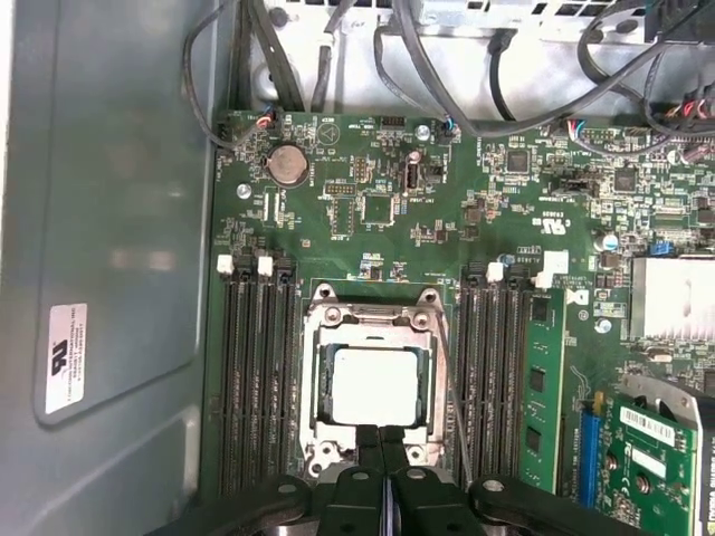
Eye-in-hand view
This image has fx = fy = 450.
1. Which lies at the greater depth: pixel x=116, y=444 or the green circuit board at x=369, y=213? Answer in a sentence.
Given pixel x=116, y=444 and the green circuit board at x=369, y=213, the farther one from the lens is the green circuit board at x=369, y=213.
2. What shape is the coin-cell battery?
The battery is round, like a flat disc.
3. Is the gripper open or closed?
Closed
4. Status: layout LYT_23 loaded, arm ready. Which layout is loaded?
Layout LYT_23
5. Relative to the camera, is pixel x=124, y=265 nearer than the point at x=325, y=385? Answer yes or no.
yes
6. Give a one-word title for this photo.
Motherboard
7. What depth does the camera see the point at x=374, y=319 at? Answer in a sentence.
The point at x=374, y=319 sits 23.1 cm from the camera.
